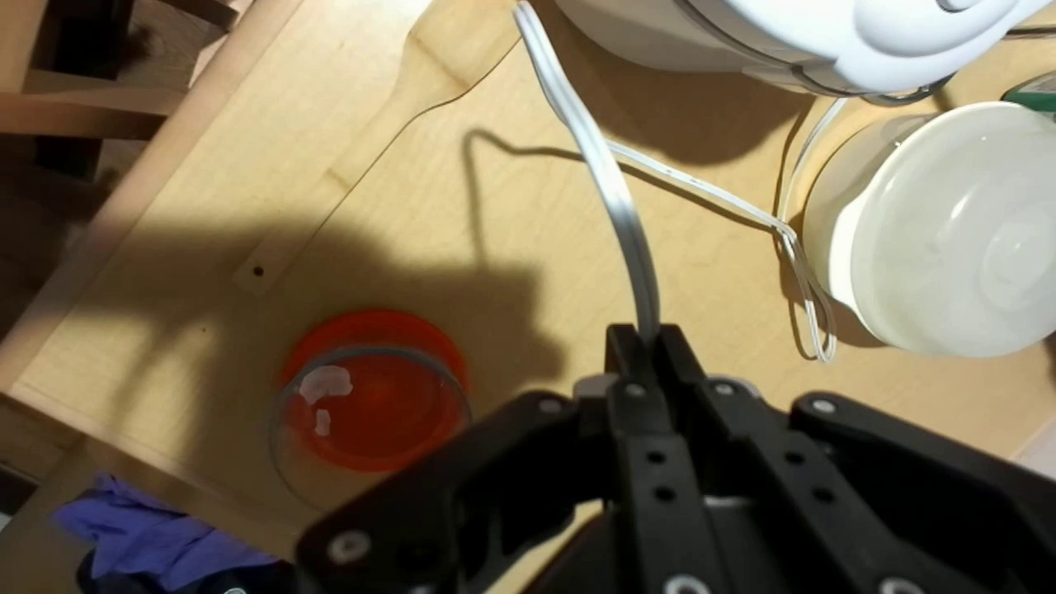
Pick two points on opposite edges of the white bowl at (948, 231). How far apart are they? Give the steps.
Actual span ≈ 19.5 cm
Edge pixels: (928, 115), (928, 354)
Span in the image = 354 - 115 = 239 px
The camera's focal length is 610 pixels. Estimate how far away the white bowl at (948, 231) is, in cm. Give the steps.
Depth = focal length · actual span / span in the image = 610 · 19.5 / 239 = 49.8 cm
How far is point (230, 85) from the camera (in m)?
0.437
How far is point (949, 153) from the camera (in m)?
0.465
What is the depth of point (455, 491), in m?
0.096
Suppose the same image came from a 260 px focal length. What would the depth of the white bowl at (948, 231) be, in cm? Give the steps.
Depth = focal length · actual span / span in the image = 260 · 19.5 / 239 = 21.2 cm
